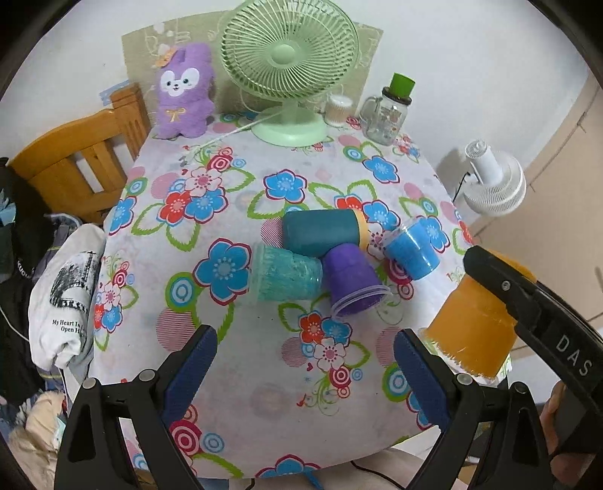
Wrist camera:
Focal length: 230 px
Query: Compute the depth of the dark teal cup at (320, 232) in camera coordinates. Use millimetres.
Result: About 290 millimetres
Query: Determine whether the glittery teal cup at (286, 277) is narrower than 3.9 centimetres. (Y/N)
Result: N
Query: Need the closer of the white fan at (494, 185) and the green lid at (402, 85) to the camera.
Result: The green lid
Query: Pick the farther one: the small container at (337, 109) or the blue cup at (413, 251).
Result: The small container
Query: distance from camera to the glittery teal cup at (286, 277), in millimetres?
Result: About 248 millimetres
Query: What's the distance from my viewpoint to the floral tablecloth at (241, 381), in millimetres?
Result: About 243 millimetres
